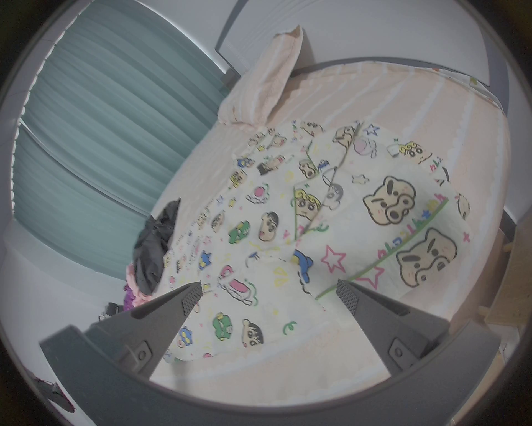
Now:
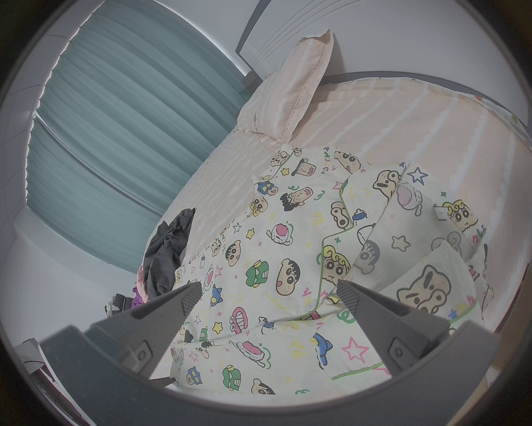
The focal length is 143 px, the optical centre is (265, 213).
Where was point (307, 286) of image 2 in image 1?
[285, 228]
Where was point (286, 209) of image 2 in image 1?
[262, 174]
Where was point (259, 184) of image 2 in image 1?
[238, 160]
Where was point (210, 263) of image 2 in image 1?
[197, 235]
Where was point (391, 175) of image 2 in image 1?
[347, 130]
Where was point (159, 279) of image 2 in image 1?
[149, 267]
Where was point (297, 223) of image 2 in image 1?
[272, 182]
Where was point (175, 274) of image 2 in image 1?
[164, 259]
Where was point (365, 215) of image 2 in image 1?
[327, 163]
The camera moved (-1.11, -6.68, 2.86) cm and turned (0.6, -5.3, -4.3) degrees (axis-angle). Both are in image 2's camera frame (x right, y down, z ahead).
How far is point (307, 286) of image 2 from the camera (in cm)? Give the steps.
In image 1: (285, 228)
Lens distortion: too large to triangulate
Depth ≈ 16.6 cm
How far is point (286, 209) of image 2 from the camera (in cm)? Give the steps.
In image 1: (262, 174)
Lens distortion: small
With the camera's turn undone = (262, 174) rotated by (-0.6, 5.3, 4.3) degrees = (278, 176)
Parallax in y = 176 − 209 = -33 px
Pixels from centre = 176 − 213 = -37 px
Depth = (focal length × move down − pixels from centre × move ahead) ÷ parallax = (143 × (-6.68) − (-37) × 2.86) ÷ (-33) = (-955.24 − (-105.82)) ÷ (-33) = -849.42 ÷ (-33) = 25.7 cm
